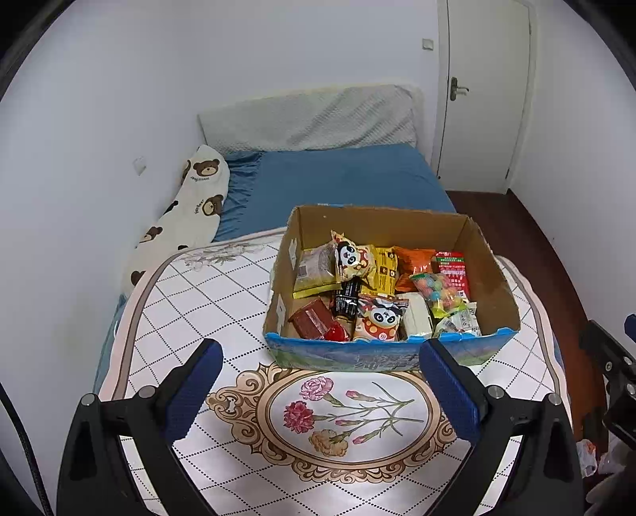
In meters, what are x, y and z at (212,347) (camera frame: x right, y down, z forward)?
(-0.047, 0.035, 0.098)

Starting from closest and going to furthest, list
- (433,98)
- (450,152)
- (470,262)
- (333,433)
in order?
1. (333,433)
2. (470,262)
3. (433,98)
4. (450,152)

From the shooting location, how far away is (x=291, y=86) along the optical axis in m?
1.266

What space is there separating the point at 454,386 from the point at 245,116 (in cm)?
176.5

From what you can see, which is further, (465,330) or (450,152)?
(450,152)

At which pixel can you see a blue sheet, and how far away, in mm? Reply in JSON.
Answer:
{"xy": [338, 179], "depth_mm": 1267}

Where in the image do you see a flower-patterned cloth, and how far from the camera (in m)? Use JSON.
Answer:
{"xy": [223, 309], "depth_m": 0.383}

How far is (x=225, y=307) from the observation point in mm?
387

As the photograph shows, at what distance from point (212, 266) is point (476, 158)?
2.118 m

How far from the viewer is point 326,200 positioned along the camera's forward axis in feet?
3.819

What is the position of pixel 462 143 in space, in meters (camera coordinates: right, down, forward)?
(1.144, -0.980, 1.507)

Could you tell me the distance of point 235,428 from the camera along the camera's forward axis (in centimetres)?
27.2

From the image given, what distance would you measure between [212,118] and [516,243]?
242.8cm

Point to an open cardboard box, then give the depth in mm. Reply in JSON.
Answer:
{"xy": [489, 274], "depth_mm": 332}

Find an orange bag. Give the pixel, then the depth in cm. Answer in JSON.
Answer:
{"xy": [413, 260], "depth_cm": 40.5}

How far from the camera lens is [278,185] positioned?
1290mm

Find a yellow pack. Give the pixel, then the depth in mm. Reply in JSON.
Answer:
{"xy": [383, 268], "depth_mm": 405}

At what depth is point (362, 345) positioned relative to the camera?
0.815 ft

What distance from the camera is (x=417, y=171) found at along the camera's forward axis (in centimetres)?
126.5

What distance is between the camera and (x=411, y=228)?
428mm

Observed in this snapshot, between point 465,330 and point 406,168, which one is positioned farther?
point 406,168

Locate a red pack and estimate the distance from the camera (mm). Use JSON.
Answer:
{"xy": [452, 269], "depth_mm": 404}

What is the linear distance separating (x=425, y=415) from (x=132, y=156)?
1.415 meters
